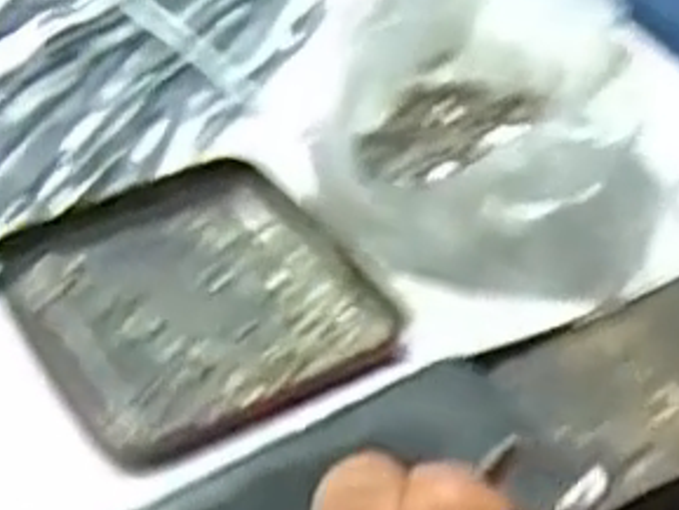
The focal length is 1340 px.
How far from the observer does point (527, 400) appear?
0.38m

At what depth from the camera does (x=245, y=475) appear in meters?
0.35

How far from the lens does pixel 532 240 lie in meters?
0.40

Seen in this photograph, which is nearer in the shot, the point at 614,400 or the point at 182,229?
the point at 614,400

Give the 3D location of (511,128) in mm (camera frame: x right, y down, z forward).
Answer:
(56, -41, 450)

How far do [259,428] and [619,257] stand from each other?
0.402ft

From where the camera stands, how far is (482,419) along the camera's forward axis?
1.219 ft

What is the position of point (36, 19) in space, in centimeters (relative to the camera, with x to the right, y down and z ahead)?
(-11.4, -8.8, 49.8)

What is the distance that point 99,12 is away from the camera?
0.49m

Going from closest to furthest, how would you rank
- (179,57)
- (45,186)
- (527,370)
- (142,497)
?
(142,497), (527,370), (45,186), (179,57)

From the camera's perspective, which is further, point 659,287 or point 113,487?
point 659,287

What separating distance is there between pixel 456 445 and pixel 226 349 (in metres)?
0.07

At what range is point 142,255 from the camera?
1.367ft

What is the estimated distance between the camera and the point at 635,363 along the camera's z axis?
15.56 inches

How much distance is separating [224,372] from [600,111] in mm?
149

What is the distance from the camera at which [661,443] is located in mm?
377

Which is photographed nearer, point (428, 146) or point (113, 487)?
point (113, 487)

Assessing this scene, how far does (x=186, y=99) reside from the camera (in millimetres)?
472

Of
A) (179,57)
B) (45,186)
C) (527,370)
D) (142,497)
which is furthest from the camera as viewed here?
(179,57)

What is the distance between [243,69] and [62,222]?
0.10m

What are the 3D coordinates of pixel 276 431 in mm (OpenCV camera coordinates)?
(-17, 48, 360)

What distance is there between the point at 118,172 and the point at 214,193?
38mm

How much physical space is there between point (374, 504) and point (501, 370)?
166mm
